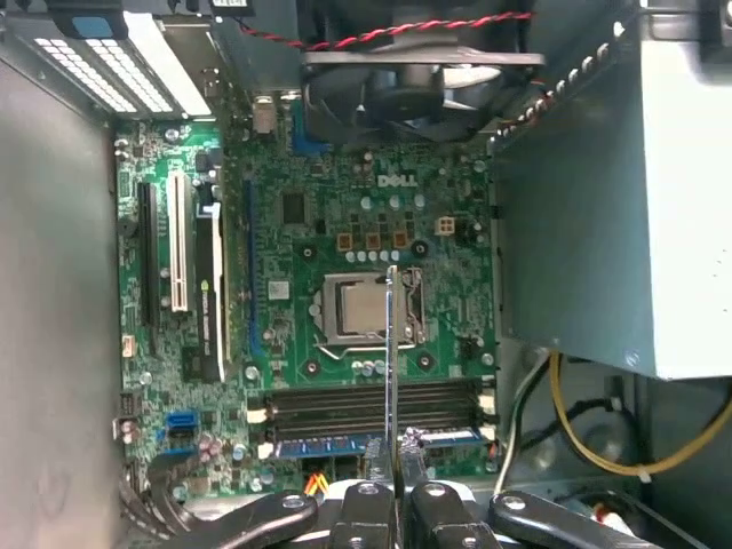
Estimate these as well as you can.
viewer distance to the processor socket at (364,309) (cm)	29.5
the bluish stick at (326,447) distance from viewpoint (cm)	27.4
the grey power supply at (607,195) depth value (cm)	19.5
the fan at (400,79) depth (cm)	18.9
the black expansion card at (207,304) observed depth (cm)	22.3
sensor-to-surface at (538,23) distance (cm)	18.1
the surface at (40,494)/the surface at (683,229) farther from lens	surface at (40,494)
